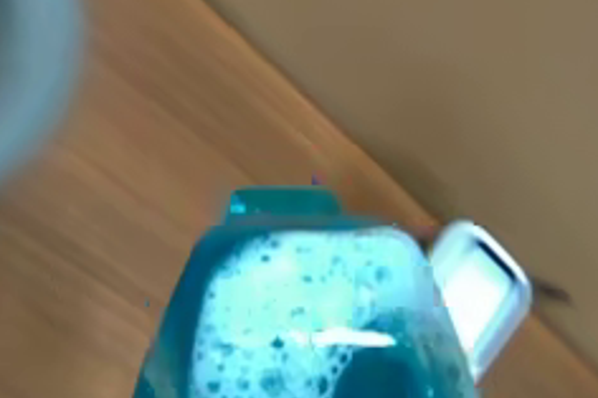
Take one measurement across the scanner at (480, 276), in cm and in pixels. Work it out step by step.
Physical size ≈ 10.5 cm
Edge pixels: (459, 222), (507, 342)
Apparent size = √((507 − 459)² + (342 − 222)²) = 129 px
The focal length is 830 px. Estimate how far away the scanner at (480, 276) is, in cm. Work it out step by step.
Depth = focal length × physical size ÷ apparent size = 830 × 10.5 ÷ 129 = 67.6 cm
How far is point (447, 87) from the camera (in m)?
0.637
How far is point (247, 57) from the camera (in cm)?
67.9
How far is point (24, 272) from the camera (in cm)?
53.3
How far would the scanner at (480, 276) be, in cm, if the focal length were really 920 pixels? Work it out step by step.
Depth = focal length × physical size ÷ apparent size = 920 × 10.5 ÷ 129 = 74.9 cm
